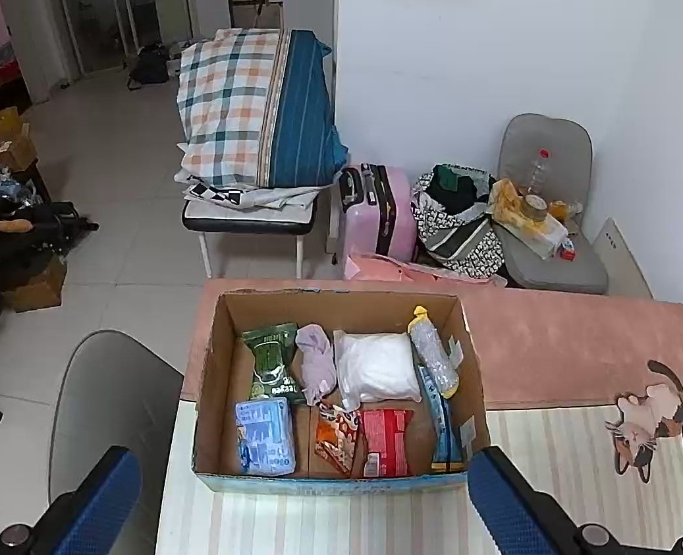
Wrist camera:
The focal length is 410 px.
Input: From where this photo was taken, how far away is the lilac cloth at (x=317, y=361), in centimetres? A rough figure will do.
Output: 55
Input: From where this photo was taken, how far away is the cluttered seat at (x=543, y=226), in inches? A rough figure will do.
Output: 47
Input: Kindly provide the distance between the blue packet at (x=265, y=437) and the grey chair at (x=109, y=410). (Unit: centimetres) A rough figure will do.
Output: 22
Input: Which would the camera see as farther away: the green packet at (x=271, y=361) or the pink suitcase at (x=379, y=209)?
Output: pink suitcase
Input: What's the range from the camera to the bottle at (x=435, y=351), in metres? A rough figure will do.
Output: 0.54
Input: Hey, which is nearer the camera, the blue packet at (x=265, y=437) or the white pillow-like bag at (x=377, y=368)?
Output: blue packet
